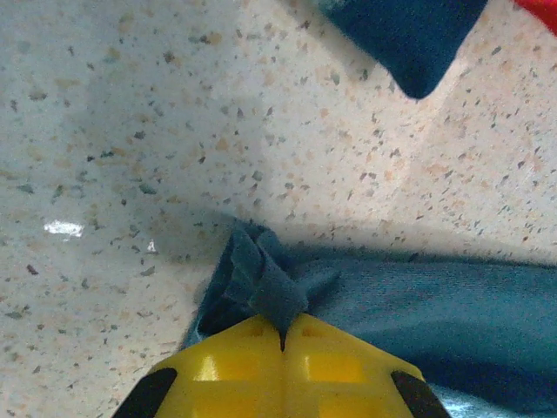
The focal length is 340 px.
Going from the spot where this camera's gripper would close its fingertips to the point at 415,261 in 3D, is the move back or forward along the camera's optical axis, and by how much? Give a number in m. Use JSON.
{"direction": "forward", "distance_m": 0.034}

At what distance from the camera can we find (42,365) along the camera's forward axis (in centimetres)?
10.2

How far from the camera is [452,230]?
12.4 cm

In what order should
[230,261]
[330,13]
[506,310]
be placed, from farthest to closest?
[506,310], [230,261], [330,13]

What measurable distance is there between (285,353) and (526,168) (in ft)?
0.362

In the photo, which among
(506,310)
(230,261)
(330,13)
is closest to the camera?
(330,13)

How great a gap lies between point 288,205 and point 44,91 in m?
0.065

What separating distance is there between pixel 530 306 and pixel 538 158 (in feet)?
0.212

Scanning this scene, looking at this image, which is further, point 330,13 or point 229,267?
point 229,267

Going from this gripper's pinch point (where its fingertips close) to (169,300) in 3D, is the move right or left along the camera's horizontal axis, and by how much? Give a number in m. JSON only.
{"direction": "left", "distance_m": 0.035}

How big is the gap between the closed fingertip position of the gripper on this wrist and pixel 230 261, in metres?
0.026

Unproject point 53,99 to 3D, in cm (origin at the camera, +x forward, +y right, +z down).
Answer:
(7.2, -4.8, -2.3)

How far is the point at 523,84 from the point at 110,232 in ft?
0.421

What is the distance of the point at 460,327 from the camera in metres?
0.135

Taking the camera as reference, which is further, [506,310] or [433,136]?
[506,310]

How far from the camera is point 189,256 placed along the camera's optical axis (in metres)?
0.099

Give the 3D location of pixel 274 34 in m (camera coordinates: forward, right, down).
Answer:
(0.078, -0.001, -0.040)

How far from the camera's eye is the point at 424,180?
0.360 ft

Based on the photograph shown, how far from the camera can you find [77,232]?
8.6 centimetres

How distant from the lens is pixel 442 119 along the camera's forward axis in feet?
0.331

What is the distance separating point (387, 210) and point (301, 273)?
0.035m

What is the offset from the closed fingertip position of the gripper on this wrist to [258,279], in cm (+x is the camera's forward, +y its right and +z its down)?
(0.1, -0.7, -1.5)

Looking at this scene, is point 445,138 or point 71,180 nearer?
point 71,180

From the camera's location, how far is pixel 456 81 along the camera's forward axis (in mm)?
96

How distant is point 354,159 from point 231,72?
4.3cm

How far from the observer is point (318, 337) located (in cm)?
7.7

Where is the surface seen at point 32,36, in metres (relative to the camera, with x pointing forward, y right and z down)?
(0.066, -0.049, -0.034)
